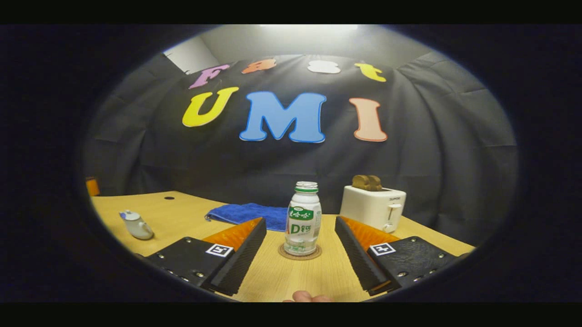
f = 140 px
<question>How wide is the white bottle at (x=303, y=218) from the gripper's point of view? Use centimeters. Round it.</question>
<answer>About 6 centimeters</answer>
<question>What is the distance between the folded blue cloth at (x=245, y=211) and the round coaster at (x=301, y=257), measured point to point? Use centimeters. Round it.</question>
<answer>About 24 centimeters</answer>
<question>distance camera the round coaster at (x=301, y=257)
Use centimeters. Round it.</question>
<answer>About 22 centimeters</answer>
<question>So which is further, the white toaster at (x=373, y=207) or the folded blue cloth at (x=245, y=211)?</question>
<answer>The folded blue cloth</answer>
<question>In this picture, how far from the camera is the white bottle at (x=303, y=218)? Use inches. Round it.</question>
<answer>About 8 inches</answer>
